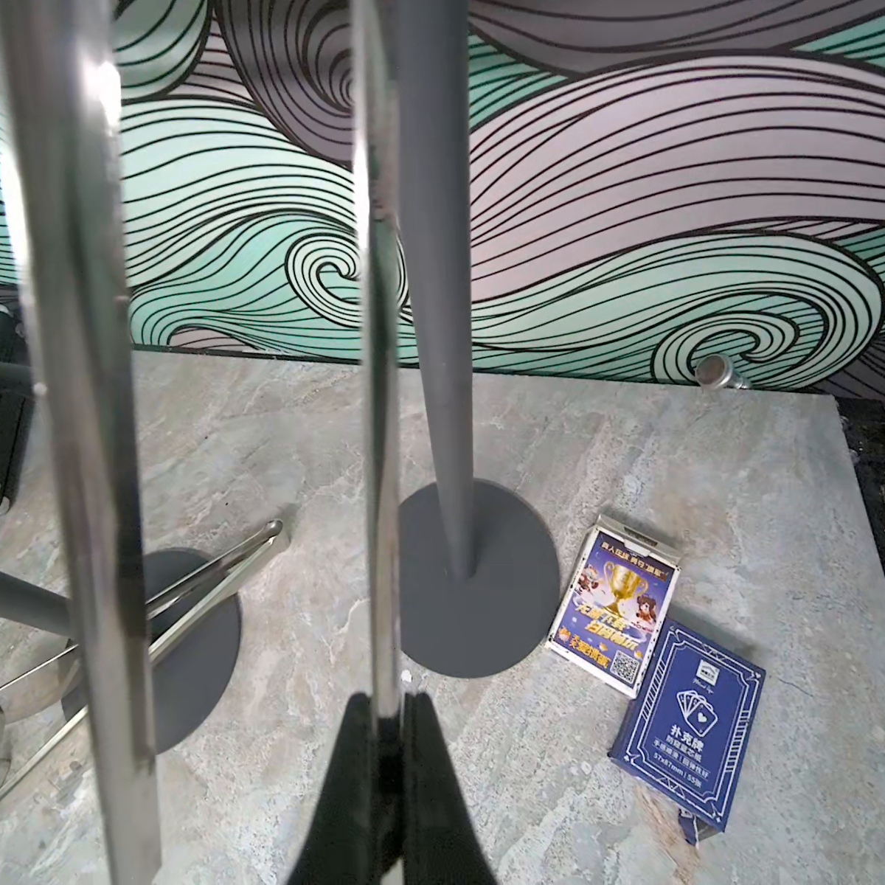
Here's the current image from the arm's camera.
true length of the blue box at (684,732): 9 centimeters
